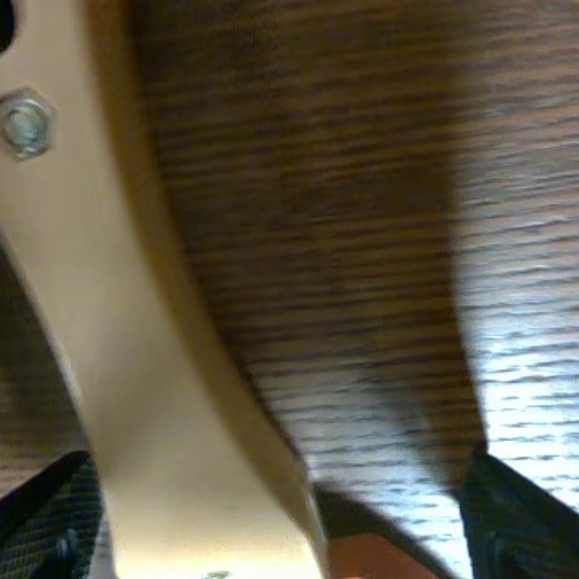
Depth of the tan handle seen at (209, 507) from the viewer (cm)? Round it. Say it as you would aloud. seven centimetres
